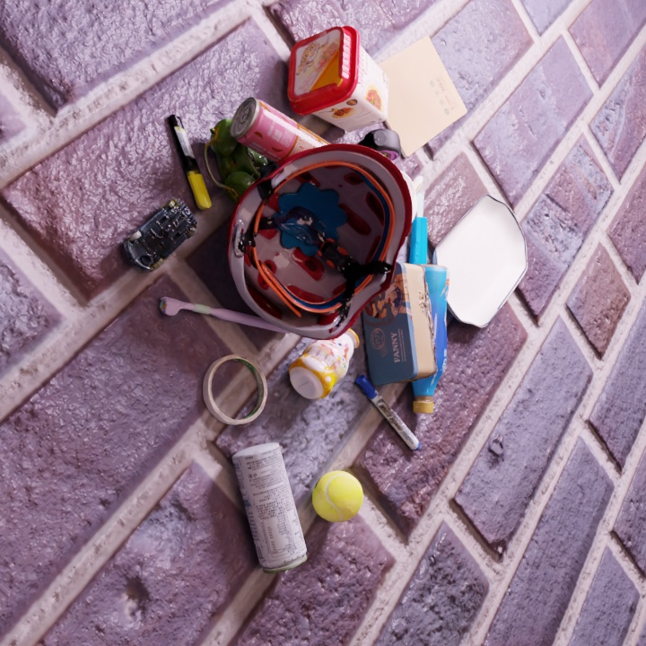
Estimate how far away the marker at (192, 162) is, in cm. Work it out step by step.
Edge pixels: (172, 114), (206, 209)
Physical span across the line of sight ≈ 12.5 cm
Apparent span = √((206 - 172)² + (209 - 114)²) = 101 px
Focal length ≈ 820 px
Depth = focal length · physical span / apparent span = 820 · 12.5 / 101 = 101.5 cm
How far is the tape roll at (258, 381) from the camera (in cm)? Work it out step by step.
Edge pixels: (235, 354), (235, 426)
Physical span across the line of sight ≈ 8.8 cm
Apparent span = 426 - 354 = 72 px
Depth = focal length · physical span / apparent span = 820 · 8.8 / 72 = 100.2 cm
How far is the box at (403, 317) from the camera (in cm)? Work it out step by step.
Edge pixels: (397, 263), (411, 382)
Physical span across the line of sight ≈ 17.1 cm
Apparent span = √((411 - 397)² + (382 - 263)²) = 120 px
Depth = focal length · physical span / apparent span = 820 · 17.1 / 120 = 116.9 cm
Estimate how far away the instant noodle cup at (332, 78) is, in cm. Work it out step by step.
Edge pixels: (346, 25), (346, 131)
Physical span across the line of sight ≈ 15.1 cm
Apparent span = 131 - 25 = 106 px
Depth = focal length · physical span / apparent span = 820 · 15.1 / 106 = 116.8 cm
